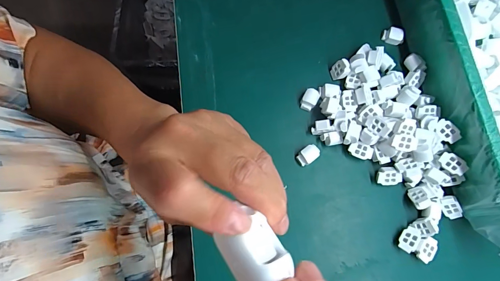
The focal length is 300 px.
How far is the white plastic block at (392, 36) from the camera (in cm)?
40.0
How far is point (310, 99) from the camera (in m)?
0.364
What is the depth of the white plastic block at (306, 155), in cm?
35.4
